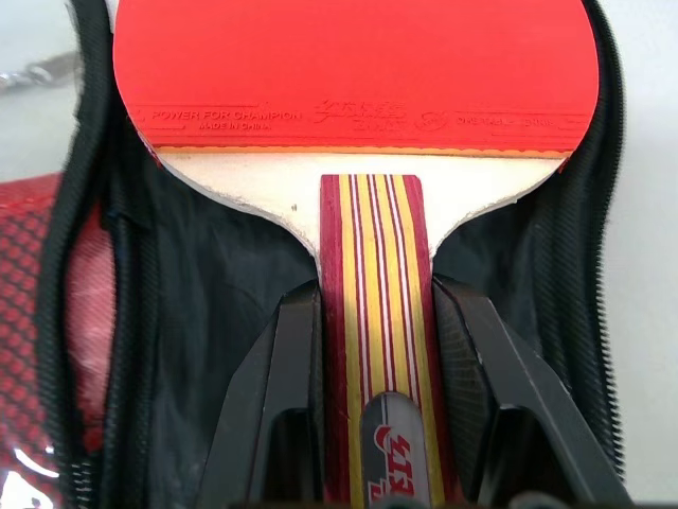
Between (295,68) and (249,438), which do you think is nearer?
(249,438)

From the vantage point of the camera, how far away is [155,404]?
3.98 inches

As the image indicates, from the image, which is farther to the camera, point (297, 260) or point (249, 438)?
point (297, 260)

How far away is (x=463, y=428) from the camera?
69 millimetres

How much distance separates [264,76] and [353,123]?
28mm

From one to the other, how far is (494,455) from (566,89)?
0.105 m

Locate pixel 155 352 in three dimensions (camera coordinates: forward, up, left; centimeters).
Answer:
(10.6, -2.5, 4.5)

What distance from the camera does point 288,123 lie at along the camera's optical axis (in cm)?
10.9

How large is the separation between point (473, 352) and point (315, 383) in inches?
1.01

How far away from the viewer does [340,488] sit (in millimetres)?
75

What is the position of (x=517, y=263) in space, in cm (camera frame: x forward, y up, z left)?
(12.4, -0.3, -5.5)

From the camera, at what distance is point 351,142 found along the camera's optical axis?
0.109 m

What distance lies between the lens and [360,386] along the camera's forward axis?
0.262 ft

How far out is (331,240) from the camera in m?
0.092

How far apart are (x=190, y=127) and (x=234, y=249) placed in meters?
0.035

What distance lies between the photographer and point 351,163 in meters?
0.107

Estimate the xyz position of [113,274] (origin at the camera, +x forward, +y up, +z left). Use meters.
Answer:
(0.110, -0.005, 0.058)

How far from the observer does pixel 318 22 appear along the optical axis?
0.119 meters

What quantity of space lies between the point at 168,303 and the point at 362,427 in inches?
2.50

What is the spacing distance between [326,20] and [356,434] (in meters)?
0.109
